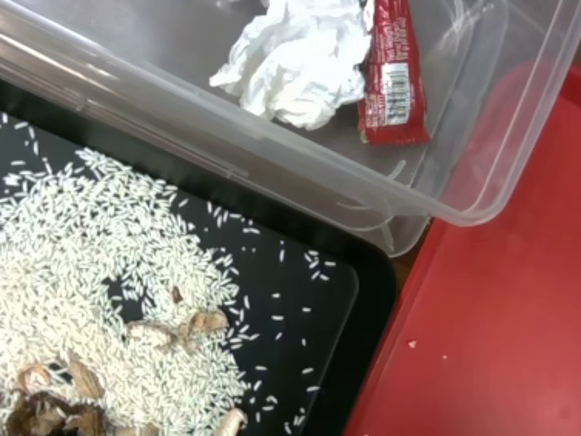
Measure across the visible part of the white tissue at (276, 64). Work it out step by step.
Real size ≈ 6.9 cm
Edges: (224, 64), (358, 64)
Size in pixels = 358 - 224 = 134 px
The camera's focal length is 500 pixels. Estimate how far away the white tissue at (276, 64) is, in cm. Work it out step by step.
Depth = focal length · real size / size in pixels = 500 · 6.9 / 134 = 25.7 cm
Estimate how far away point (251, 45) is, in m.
0.26
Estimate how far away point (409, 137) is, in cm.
29.1
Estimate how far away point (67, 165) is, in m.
0.26
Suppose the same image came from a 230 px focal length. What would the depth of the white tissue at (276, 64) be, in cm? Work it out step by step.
Depth = focal length · real size / size in pixels = 230 · 6.9 / 134 = 11.8 cm
